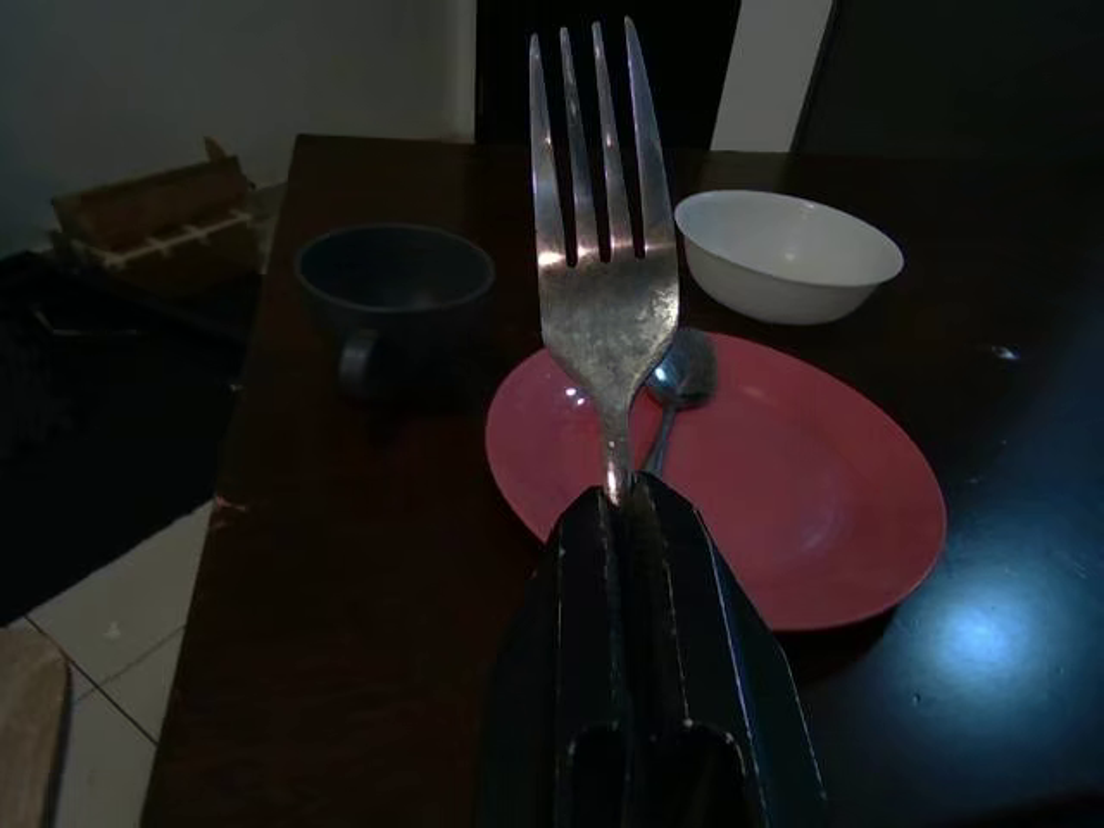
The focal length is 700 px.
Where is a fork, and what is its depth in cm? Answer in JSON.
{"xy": [597, 276], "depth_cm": 12.1}
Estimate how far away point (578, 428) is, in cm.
33.3
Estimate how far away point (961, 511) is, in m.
0.328
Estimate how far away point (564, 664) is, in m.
0.069
